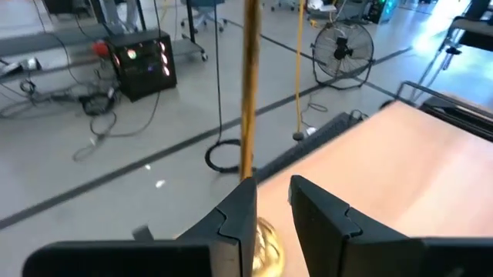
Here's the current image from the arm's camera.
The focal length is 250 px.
[request] Does the TCP fall short of the gold holder at pixel (x=267, y=265) after 0.02 meters along its heading? Return a boolean.
[reply] true
[request] Find the gripper-frame vertical offset from the pointing axis to the gold holder at pixel (x=267, y=265). Roughly is fine. Reply in plain English.
[reply] The gold holder at pixel (x=267, y=265) is 0.10 meters down.
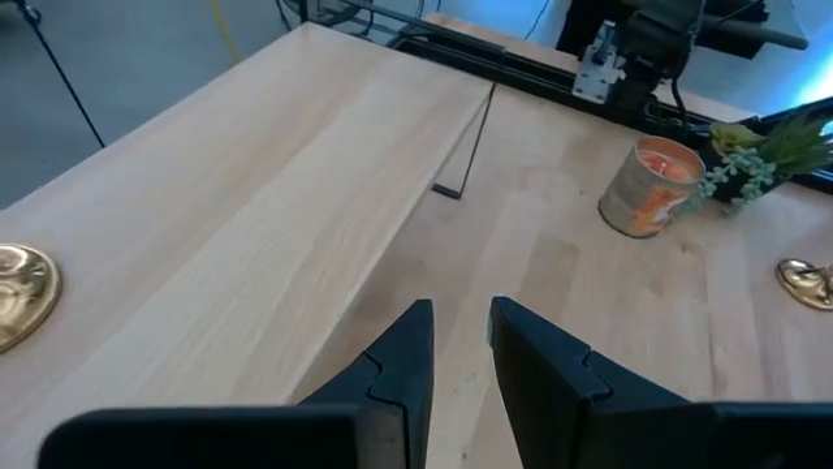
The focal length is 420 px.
[request] Does the TCP fall short of the gold holder at pixel (x=30, y=274) after 0.19 meters along its heading? Return a boolean.
[reply] false
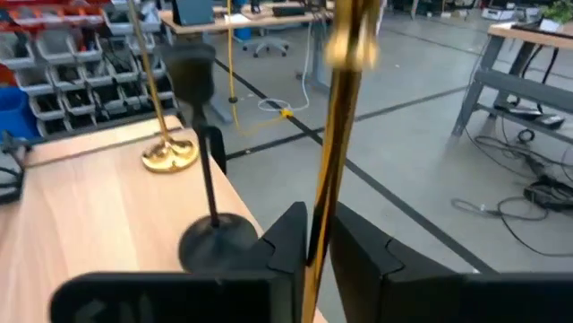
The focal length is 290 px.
[request] Does the TCP fall short of the gold holder at pixel (x=170, y=156) after 0.14 meters along its heading? Return a boolean.
[reply] true
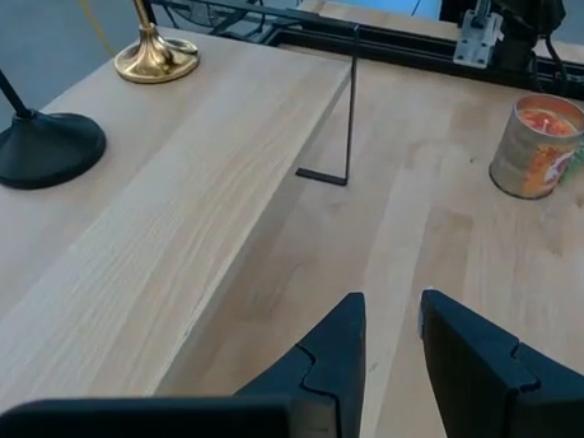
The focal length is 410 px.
[request] Does the TCP fall short of the gold holder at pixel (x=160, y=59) after 0.6 meters along its heading? Return a boolean.
[reply] false
